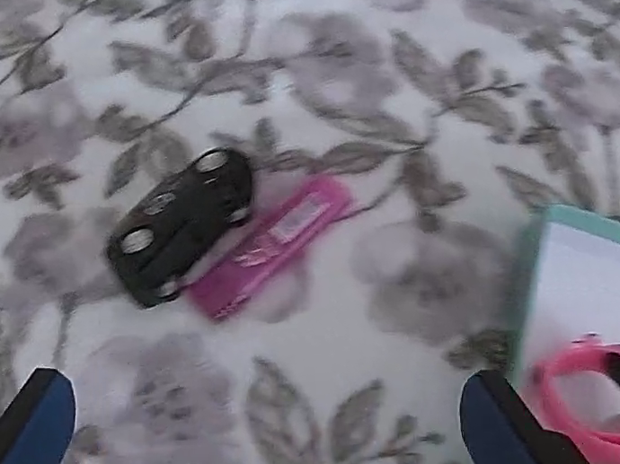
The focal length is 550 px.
Compute the real length of the black toy car at pixel (x=188, y=213).
a. 0.225 m
b. 0.071 m
c. 0.400 m
d. 0.126 m
b

What distance is the black toy car at pixel (x=188, y=213) from the camera at?
a. 0.213 m
b. 0.393 m
a

